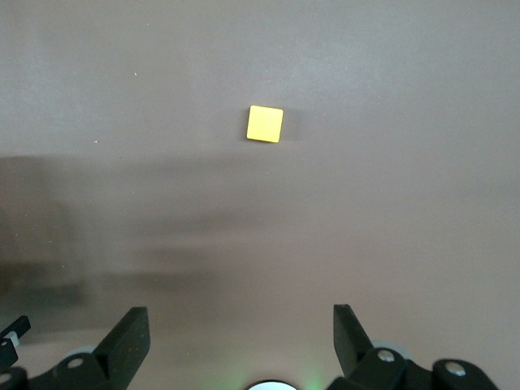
(1) Any block in view?
Solution: yes
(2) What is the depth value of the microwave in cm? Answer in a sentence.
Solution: This image doesn't seem to have a microwave in it.
